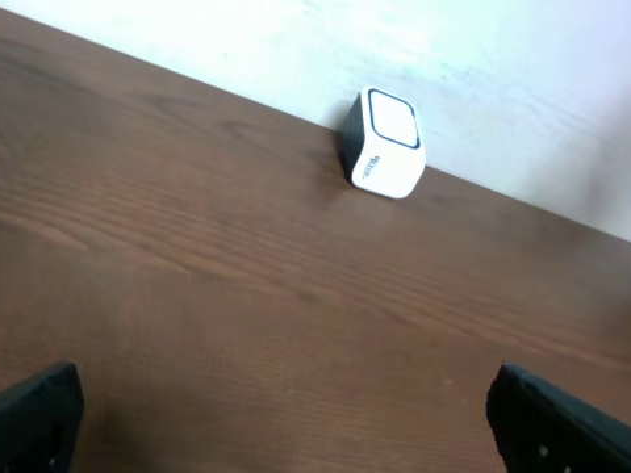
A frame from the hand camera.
From the camera, the spot at (80, 82) is more distant than the spot at (217, 319) by 14 cm.
The straight-line distance between the spot at (437, 330) and the spot at (5, 91) is 45 cm.
The z-distance from the camera to the spot at (475, 313) is 44 cm.
From where the picture was taken, the spot at (5, 91) is about 37 cm away.
The estimated depth of the spot at (462, 312) from the camera is 44 cm.
The scene depth at the spot at (437, 330) is 40 cm.
